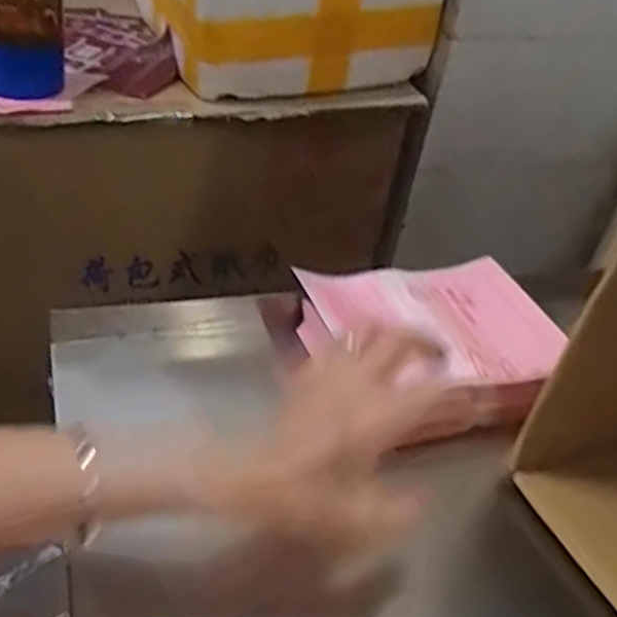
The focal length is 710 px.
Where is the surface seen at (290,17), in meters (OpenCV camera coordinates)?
(-0.018, -0.275, 0.659)

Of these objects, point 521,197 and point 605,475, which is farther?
point 521,197

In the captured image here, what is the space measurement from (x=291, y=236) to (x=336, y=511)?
49.4 centimetres

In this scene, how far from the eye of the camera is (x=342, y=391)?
377mm

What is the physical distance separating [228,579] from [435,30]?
1.801 ft

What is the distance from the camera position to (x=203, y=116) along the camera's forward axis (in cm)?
67.4

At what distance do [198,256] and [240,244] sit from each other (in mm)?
49

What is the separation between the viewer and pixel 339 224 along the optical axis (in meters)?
0.832

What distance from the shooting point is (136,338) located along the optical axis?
540 mm

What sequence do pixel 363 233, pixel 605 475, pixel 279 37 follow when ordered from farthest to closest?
pixel 363 233 → pixel 279 37 → pixel 605 475

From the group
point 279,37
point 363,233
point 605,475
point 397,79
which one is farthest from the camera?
point 363,233

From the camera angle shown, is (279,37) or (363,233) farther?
(363,233)

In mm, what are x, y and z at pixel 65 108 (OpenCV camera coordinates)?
(-227, -187, 629)

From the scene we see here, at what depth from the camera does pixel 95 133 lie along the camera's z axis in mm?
650

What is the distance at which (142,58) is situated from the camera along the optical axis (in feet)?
2.466

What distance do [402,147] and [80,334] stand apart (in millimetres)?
424

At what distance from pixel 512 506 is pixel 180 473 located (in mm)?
232

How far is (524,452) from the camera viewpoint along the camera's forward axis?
487mm

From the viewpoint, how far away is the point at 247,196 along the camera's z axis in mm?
765

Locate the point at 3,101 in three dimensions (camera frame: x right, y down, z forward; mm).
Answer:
(-291, -198, 636)

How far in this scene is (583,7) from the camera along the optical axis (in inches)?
29.89

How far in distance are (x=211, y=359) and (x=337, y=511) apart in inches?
9.68
